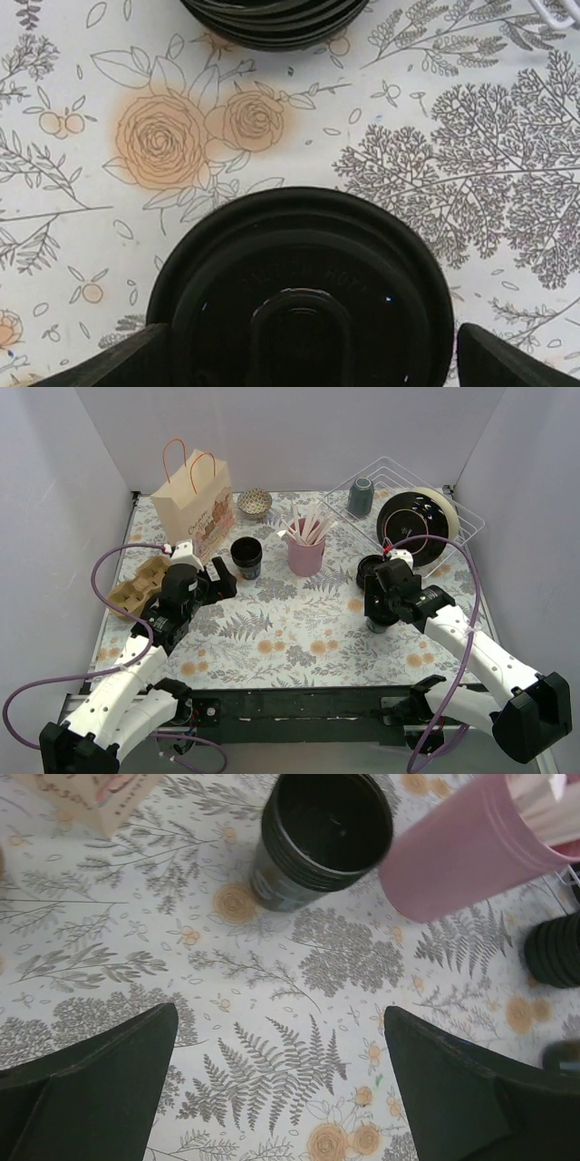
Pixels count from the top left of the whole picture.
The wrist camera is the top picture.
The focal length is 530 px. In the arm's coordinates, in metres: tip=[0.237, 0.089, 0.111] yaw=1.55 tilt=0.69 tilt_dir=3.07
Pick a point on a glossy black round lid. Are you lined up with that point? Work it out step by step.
Glossy black round lid: at (299, 332)
Going straight down, the gripper lands at: (313, 338)
Error right in the image: about -0.004 m
Error up in the image: about 0.004 m
Image right, in the arm's axes = (cos(yaw), sin(yaw)) = (cos(1.55), sin(1.55)) = (0.021, 1.000)
Image up, in the arm's axes = (-sin(yaw), cos(yaw)) = (-1.000, 0.021)
Move = error right * image right + error up * image up = -0.004 * (0.021, 1.000) + 0.004 * (-1.000, 0.021) = (-0.004, -0.004) m
Goal = tip + move = (0.237, 0.089) + (-0.004, -0.004) = (0.233, 0.085) m
Length of the move = sqrt((-0.004)^2 + (-0.004)^2) = 0.006 m
Lined up (within 0.02 m)? 0.006 < 0.02, so yes
